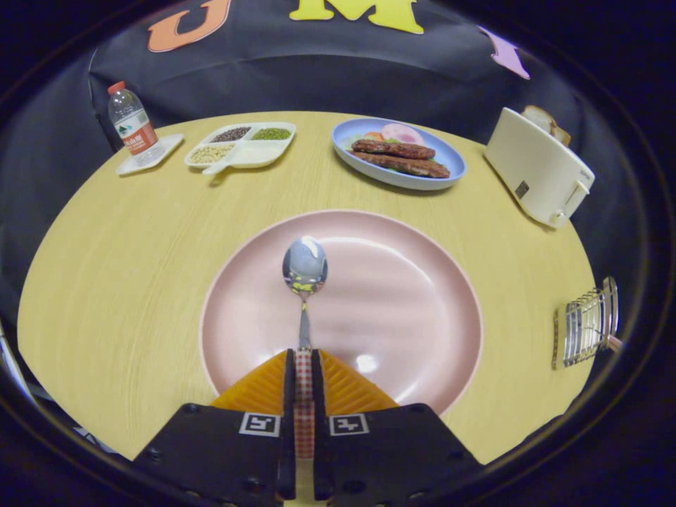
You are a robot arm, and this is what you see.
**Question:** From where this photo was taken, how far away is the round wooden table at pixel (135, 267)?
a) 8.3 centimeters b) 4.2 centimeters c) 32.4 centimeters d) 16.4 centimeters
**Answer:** d)

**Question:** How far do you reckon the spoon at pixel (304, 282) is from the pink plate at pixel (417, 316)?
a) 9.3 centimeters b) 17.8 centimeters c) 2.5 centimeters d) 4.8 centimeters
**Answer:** a)

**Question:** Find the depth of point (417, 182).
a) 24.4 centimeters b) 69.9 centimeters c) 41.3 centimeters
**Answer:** a)

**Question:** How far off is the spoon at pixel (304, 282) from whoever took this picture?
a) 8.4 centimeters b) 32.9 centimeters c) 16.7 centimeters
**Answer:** c)

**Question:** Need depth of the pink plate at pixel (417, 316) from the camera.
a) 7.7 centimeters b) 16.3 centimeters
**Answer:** b)

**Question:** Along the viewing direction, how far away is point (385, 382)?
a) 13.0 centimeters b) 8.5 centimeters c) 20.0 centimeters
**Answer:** a)

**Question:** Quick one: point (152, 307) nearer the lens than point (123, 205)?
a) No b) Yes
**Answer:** b)

